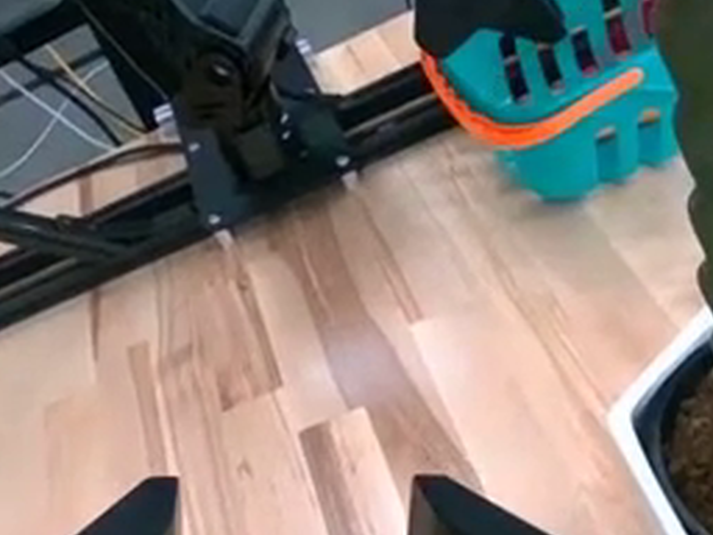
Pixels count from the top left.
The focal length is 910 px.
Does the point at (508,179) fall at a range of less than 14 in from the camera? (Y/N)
N.
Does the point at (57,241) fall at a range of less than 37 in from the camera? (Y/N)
Y.
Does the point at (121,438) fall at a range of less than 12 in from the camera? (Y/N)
N.
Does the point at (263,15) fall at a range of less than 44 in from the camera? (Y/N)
Y.
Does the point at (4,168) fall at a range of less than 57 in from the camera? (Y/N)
N.
